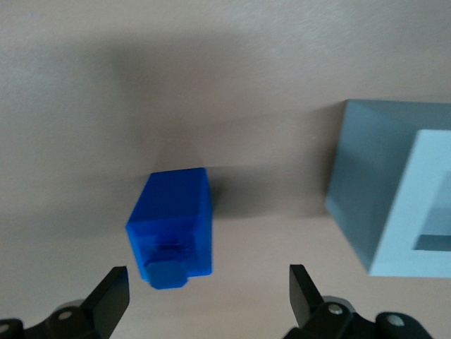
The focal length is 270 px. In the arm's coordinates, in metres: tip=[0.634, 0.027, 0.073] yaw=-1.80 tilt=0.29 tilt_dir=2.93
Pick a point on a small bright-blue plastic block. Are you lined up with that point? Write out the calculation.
Small bright-blue plastic block: at (168, 227)
Where the gripper would land: (212, 247)
Error right in the image ≈ -0.024 m
Error up in the image ≈ 0.020 m
Image right, in the arm's axes = (cos(yaw), sin(yaw)) = (cos(-1.80), sin(-1.80)) = (-0.227, -0.974)
Image up, in the arm's axes = (-sin(yaw), cos(yaw)) = (0.974, -0.227)
Move = error right × image right + error up × image up = -0.024 × (-0.227, -0.974) + 0.020 × (0.974, -0.227) = (0.025, 0.019) m
Target = tip + move = (0.634, 0.027) + (0.025, 0.019) = (0.659, 0.046) m
Distance to move = √(0.025² + 0.019²) = 0.031 m
Lined up (within 0.02 m)? 0.031 ≥ 0.02, so no
